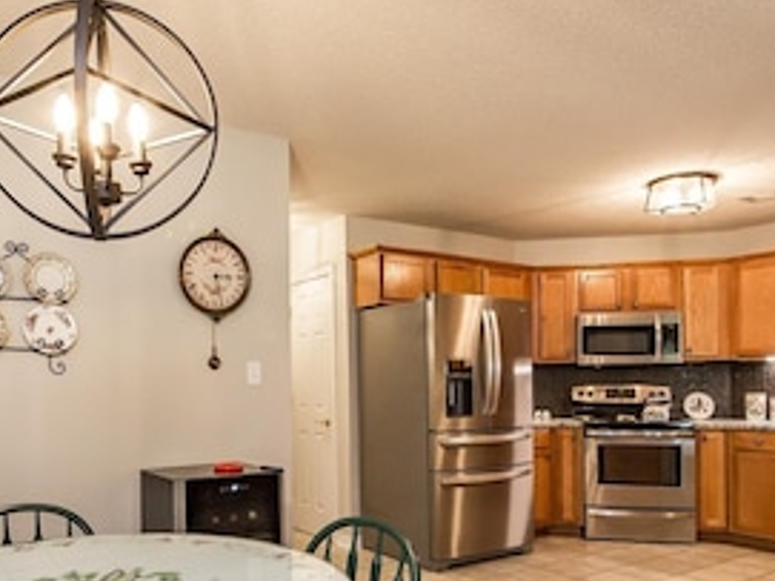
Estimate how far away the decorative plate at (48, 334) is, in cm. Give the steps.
Edges: (23, 331), (79, 331)
True span ~ 23.2 cm
Span in the image = 79 - 23 = 56 px
Focal length ~ 690 px
Depth = focal length * true span / span in the image = 690 * 23.2 / 56 = 285.9 cm
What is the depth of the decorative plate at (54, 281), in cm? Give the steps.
Edges: (23, 278), (77, 278)
True span ~ 22.6 cm
Span in the image = 77 - 23 = 54 px
Depth = focal length * true span / span in the image = 690 * 22.6 / 54 = 288.8 cm
